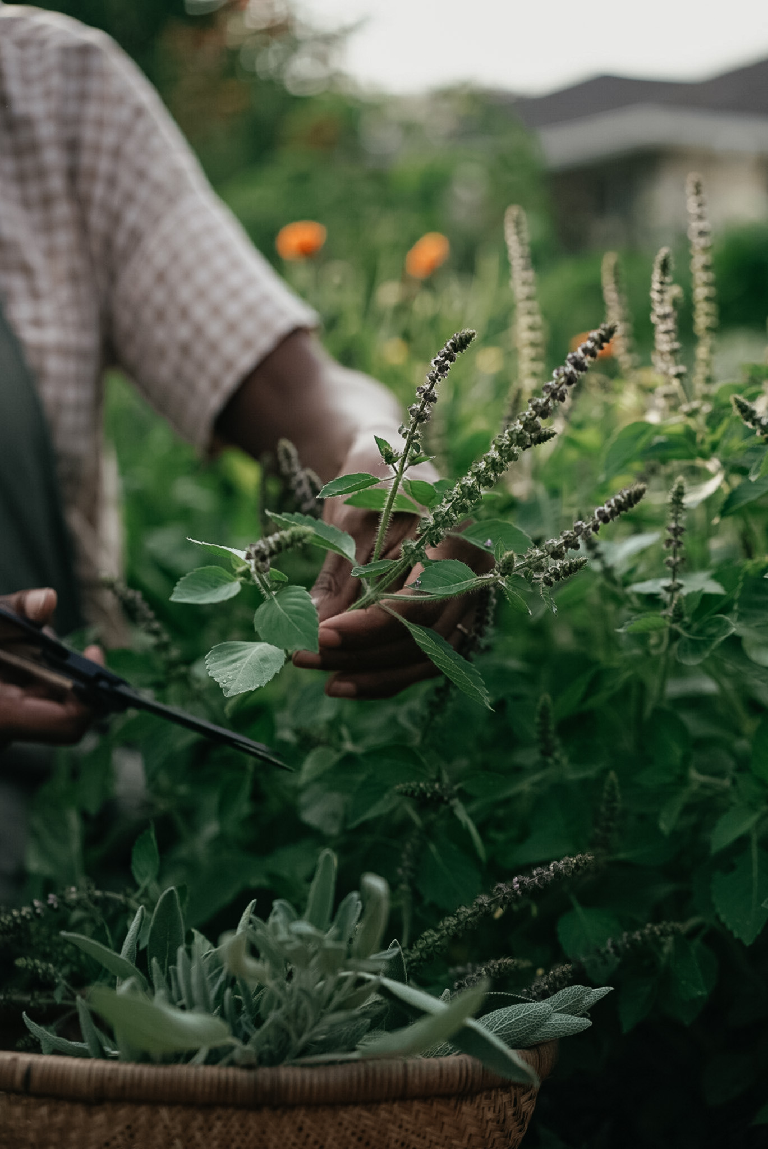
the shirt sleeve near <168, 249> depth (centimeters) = 87
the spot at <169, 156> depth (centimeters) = 88
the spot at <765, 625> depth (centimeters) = 58
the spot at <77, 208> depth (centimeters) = 89
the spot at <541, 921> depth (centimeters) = 62
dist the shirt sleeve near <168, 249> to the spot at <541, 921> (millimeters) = 460
